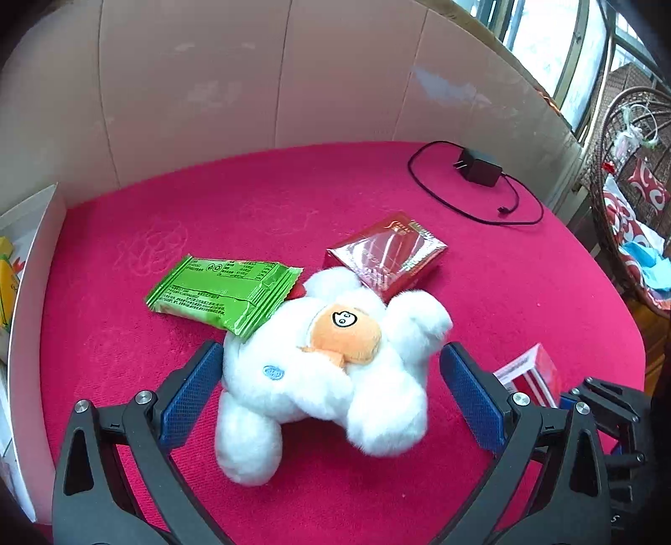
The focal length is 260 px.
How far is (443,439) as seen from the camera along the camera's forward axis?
0.118m

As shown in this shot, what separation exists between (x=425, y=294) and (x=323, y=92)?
0.943 ft

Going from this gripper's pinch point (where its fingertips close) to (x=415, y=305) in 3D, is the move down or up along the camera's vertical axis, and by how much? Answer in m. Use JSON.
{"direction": "up", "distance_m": 0.023}

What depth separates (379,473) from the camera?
104 millimetres

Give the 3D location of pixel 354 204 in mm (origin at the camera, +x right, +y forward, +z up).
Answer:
(22, 240, 66)

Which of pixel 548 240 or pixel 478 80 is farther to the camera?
pixel 478 80

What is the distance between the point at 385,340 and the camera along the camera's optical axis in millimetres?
95

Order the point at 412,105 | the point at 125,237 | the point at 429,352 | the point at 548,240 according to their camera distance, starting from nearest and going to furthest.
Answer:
1. the point at 429,352
2. the point at 125,237
3. the point at 548,240
4. the point at 412,105

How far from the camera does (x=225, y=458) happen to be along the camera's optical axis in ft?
0.251

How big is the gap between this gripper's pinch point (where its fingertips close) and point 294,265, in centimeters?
7.1

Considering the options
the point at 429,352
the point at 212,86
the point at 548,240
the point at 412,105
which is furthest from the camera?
the point at 412,105

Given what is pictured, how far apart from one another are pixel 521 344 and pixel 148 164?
409 millimetres

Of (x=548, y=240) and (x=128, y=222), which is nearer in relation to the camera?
(x=128, y=222)

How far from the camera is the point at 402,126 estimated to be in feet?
1.182

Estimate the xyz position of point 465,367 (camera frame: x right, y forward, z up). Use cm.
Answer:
(5.3, 8.9, -3.7)

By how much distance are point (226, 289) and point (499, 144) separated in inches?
29.43

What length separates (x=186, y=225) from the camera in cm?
19.0

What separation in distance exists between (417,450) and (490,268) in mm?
184

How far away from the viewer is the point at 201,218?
0.198 m

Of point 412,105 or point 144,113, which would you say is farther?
point 412,105

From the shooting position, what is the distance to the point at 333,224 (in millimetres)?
217

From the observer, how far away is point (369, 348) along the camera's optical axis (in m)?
0.090

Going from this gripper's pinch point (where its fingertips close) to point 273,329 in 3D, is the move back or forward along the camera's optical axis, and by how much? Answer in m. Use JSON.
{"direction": "back", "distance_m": 0.027}

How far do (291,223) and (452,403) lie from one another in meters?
0.180

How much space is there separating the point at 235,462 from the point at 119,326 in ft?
0.393

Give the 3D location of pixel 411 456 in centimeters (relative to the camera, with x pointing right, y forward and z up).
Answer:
(4.4, 11.1, -10.0)

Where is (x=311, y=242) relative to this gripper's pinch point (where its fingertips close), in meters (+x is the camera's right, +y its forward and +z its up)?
(-0.015, 0.069, 0.060)
